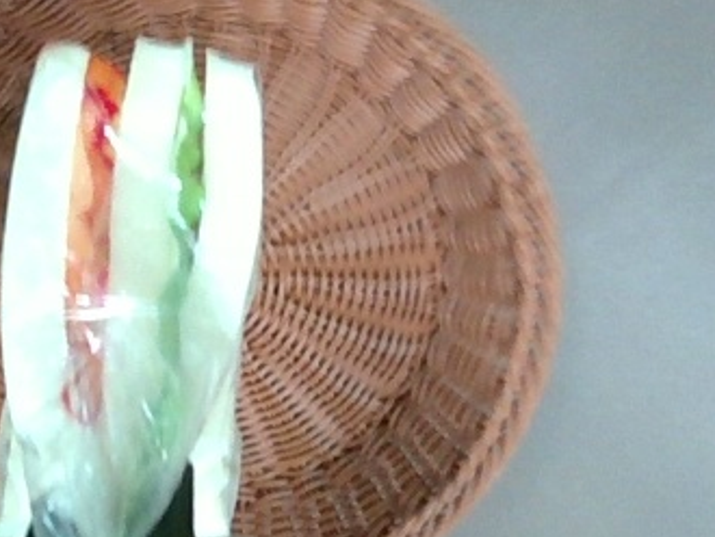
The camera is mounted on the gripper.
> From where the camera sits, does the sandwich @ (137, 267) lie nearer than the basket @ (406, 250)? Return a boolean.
True
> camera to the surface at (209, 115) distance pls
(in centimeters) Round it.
Close to 15 cm.
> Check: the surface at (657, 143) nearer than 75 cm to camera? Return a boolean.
True
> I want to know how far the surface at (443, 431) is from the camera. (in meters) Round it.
Somewhere near 0.37 m.
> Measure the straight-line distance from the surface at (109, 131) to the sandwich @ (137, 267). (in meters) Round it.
approx 0.03 m
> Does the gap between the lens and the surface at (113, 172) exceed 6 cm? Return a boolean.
True
